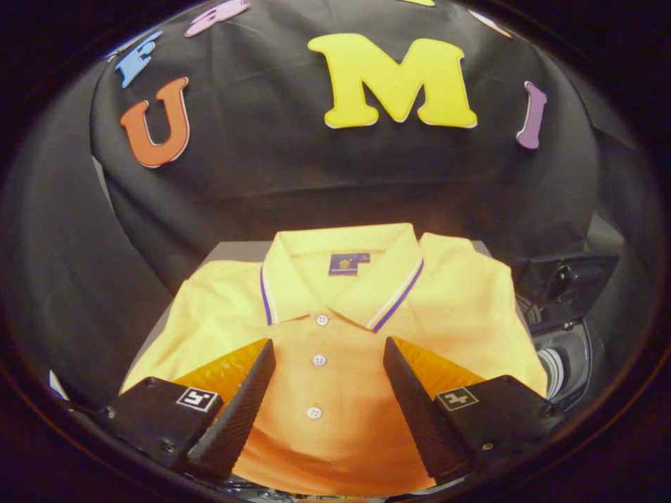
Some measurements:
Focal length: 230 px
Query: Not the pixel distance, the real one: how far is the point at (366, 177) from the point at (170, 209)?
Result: ~62.6cm.
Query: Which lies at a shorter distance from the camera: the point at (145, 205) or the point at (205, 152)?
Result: The point at (205, 152).
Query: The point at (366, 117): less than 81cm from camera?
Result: Yes.
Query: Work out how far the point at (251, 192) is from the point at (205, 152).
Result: ~19.6cm.
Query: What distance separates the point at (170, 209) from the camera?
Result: ~58.5cm.
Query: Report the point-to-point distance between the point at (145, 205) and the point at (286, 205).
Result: ~53.6cm.
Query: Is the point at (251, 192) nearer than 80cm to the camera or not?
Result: Yes.
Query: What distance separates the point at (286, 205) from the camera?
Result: ~59.6cm.
